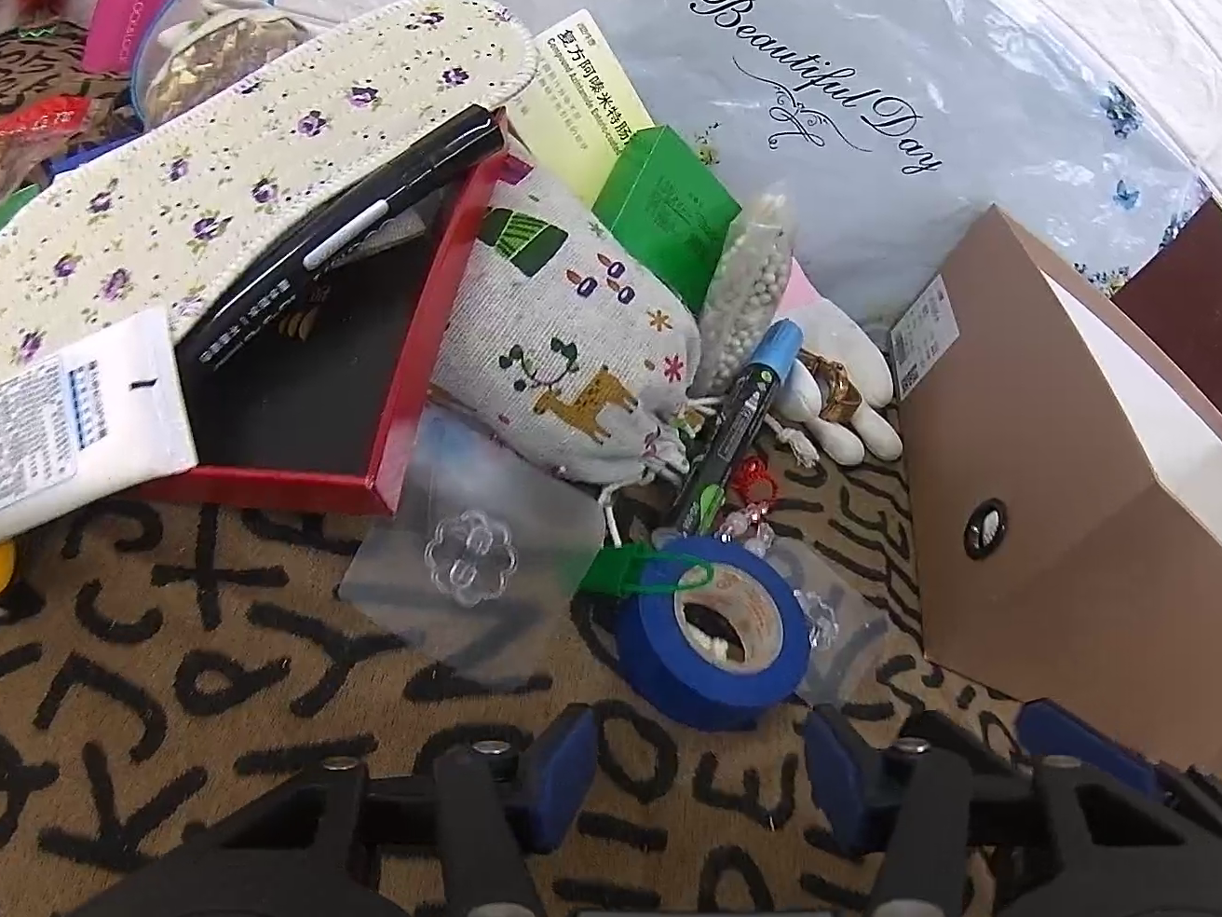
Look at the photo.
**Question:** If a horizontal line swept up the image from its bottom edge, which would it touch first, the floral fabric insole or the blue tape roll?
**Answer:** The blue tape roll.

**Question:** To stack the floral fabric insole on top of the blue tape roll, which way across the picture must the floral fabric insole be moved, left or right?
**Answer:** Right.

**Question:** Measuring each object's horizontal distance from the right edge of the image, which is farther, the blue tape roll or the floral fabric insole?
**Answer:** The floral fabric insole.

